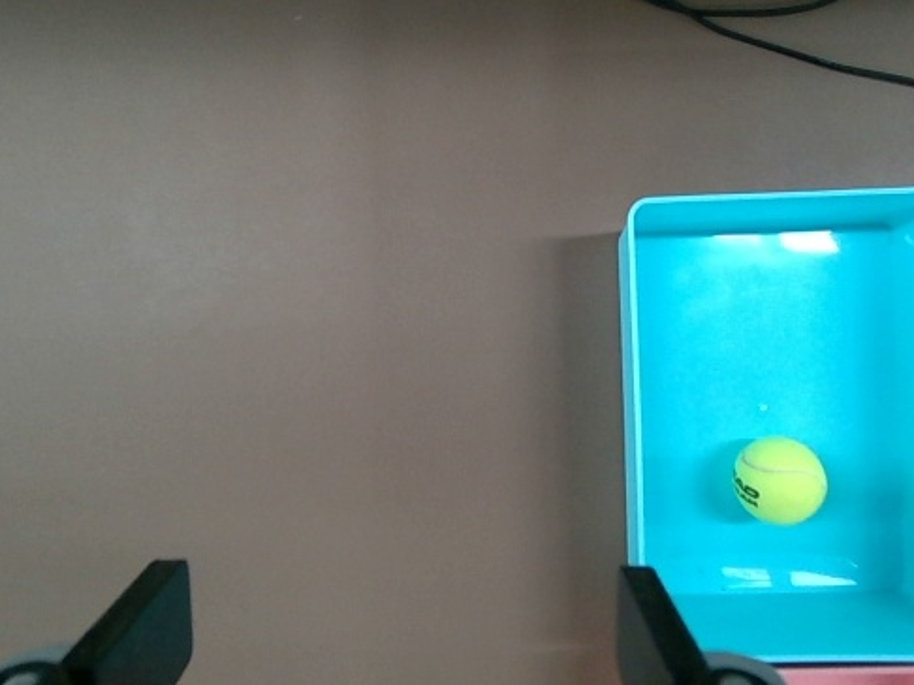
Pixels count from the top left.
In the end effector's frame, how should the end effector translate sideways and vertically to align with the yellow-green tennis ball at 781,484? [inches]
Right 9.8 inches; down 4.0 inches
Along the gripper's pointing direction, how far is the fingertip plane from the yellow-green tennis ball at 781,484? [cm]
Approximately 34.9 centimetres
